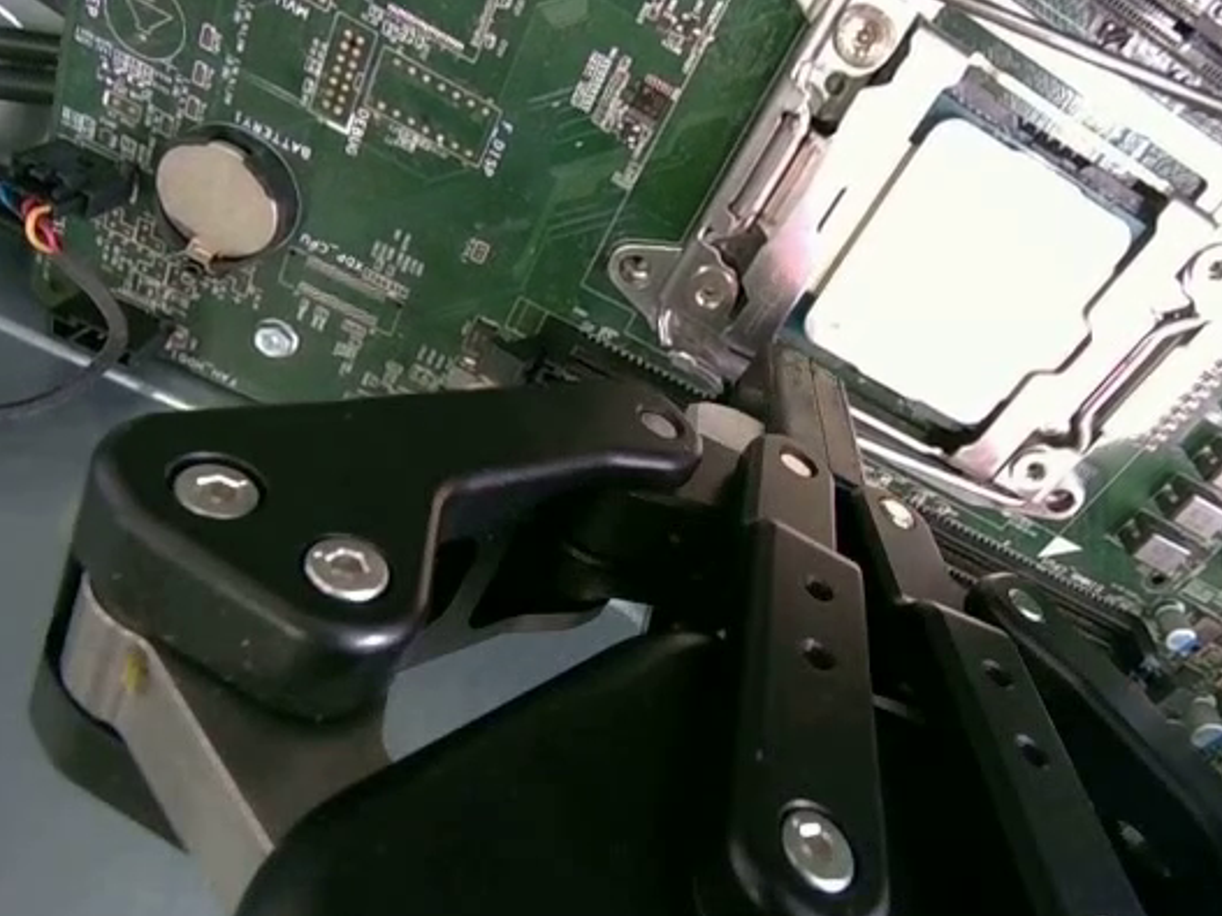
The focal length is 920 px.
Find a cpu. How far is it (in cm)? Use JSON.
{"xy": [970, 274], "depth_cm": 14.9}
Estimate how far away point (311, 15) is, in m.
0.140
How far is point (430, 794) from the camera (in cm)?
6.2
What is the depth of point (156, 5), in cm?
14.1
